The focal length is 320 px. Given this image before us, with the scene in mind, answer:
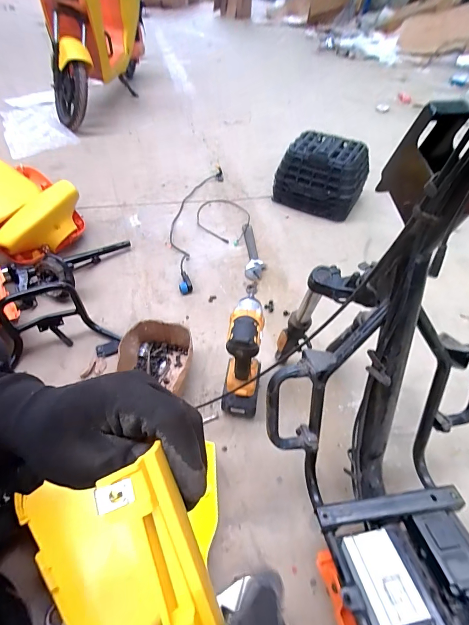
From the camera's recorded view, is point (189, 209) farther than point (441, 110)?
Yes

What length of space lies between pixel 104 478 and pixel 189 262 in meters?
0.94

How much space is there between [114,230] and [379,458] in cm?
107.5

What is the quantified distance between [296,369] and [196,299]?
21.01 inches

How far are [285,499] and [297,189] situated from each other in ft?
3.37

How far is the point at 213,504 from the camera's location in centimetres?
56.6

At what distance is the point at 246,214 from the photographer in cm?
122.8

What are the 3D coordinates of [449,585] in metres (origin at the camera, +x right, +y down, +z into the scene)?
(0.288, 0.368, 0.475)

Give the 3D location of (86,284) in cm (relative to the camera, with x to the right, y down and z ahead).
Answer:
(-44.8, -8.6, 94.4)

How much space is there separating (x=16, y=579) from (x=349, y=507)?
539mm

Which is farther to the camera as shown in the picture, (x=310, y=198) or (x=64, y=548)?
(x=310, y=198)

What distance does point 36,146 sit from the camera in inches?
64.38

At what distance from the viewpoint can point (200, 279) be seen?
1.01 meters

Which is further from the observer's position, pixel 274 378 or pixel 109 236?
pixel 109 236

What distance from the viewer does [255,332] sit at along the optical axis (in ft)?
1.89

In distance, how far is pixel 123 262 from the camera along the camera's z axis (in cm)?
104.1

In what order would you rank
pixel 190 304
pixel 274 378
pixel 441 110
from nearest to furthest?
1. pixel 441 110
2. pixel 274 378
3. pixel 190 304

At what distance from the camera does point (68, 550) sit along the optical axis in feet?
1.71

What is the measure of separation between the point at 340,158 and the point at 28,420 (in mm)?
1225

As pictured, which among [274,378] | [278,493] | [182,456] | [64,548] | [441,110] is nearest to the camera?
[182,456]

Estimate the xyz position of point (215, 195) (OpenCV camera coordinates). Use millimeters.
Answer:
(-84, -502, 1338)

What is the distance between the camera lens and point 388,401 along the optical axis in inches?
19.71

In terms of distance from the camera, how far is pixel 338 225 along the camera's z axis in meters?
1.19
